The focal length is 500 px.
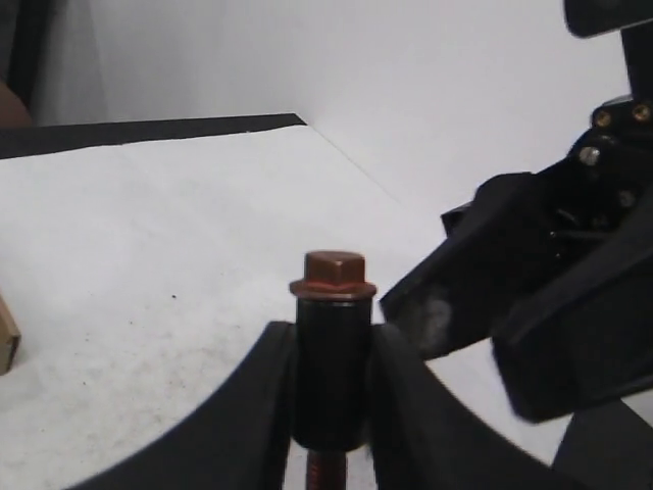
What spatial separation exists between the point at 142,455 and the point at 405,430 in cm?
3.7

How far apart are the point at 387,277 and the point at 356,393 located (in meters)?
0.57

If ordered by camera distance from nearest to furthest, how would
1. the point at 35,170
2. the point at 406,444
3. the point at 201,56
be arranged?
the point at 406,444
the point at 35,170
the point at 201,56

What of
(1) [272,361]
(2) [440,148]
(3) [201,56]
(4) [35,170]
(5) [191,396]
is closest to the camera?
(1) [272,361]

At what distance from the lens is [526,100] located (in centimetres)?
69.3

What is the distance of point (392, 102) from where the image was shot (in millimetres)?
822

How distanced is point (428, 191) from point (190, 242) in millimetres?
424

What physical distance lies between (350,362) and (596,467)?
60.6 centimetres

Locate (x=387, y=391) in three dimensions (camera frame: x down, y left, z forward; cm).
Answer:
(3.0, -1.1, 9.1)

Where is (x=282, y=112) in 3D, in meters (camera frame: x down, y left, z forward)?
(-0.212, 0.088, 0.970)

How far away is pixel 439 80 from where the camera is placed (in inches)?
30.05

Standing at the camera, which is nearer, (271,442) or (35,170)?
(271,442)

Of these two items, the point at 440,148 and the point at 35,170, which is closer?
the point at 35,170

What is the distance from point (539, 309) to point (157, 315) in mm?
405

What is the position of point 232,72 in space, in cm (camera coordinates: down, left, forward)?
(-30.1, 19.1, 101.3)

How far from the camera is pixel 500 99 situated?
2.347 ft

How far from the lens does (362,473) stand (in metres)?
0.43

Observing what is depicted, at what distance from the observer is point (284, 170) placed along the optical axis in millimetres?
768

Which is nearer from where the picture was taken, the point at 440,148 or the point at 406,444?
the point at 406,444

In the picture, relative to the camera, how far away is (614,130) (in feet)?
0.53

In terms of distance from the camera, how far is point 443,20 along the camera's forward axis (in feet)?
2.41

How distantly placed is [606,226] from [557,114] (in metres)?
0.56

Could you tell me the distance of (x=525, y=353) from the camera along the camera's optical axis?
106 millimetres
